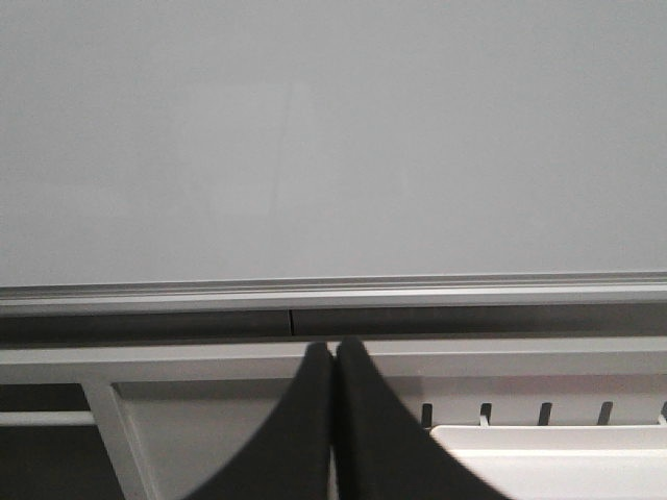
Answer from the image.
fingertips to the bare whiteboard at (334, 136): Left 0.0 centimetres; up 2.7 centimetres; forward 17.0 centimetres.
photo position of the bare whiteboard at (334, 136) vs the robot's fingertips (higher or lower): Higher.
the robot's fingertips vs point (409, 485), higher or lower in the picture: Higher.
